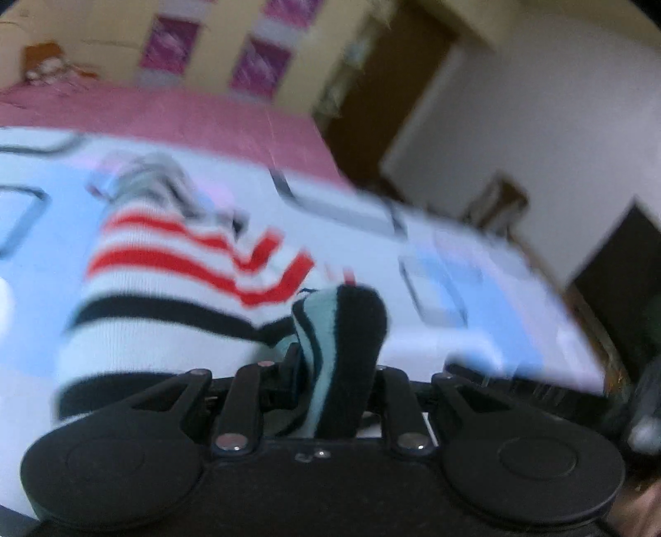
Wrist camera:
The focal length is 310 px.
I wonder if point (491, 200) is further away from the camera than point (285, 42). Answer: yes
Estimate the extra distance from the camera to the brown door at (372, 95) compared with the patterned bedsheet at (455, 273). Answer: 203 cm
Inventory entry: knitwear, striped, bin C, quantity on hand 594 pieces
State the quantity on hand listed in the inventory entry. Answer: 594 pieces
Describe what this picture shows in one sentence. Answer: A black gripper holds part of a striped knitted garment on a bed with a pale blue and white patterned sheet, with a pink-covered surface and a brown door in the blurry background.
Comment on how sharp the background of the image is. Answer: It is blurry.
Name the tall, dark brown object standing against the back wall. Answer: A door
